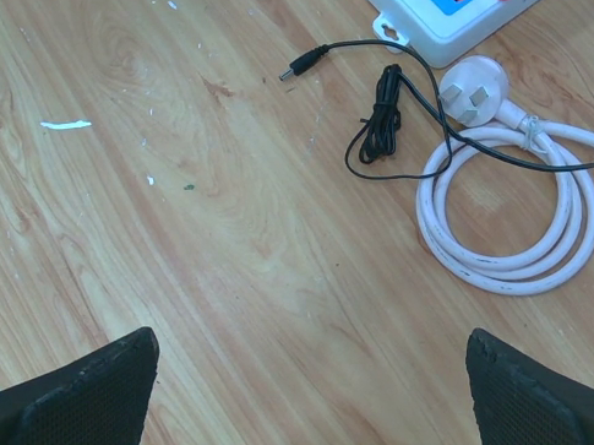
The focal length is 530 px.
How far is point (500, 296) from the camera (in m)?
0.29
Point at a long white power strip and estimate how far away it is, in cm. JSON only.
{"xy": [437, 17], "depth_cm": 30.1}
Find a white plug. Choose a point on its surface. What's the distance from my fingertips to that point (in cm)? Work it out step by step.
Where the fingertips would meet: at (309, 342), depth ≈ 14.9 cm
White plug: at (474, 85), depth ≈ 29.0 cm
Ahead = object depth − fingertip depth = 29.0 − 14.9 = 14.1 cm
Right of the fingertips ≈ 8.5 cm
Down from the fingertips ≈ -12.3 cm
Distance = √(ahead² + right² + down²) = √(14.1² + 8.5² + (-12.3)²) = 20.6 cm
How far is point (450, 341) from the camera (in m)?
0.29
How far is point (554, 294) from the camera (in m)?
0.29
